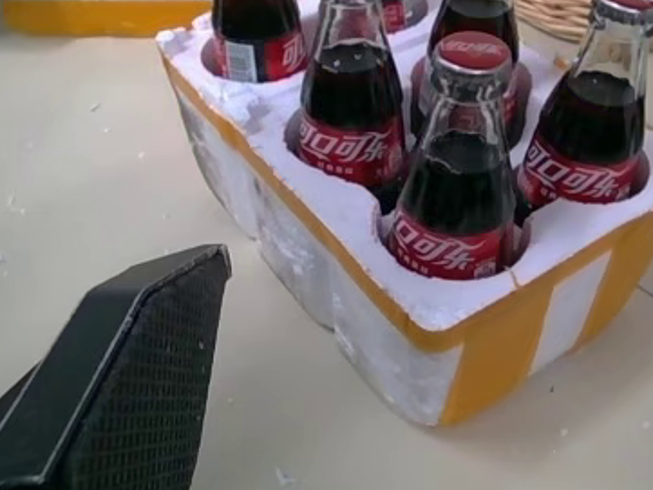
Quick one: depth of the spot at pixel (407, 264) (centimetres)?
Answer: Roughly 29.9 cm from the viewpoint.
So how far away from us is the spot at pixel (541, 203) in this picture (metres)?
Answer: It's 0.324 m away.
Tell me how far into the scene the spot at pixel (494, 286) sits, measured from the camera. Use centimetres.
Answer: Around 28.1 cm.
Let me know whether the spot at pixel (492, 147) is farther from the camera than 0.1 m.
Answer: yep
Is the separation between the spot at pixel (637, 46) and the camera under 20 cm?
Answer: nope
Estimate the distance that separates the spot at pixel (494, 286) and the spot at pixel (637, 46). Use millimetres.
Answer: Close to 114 mm.
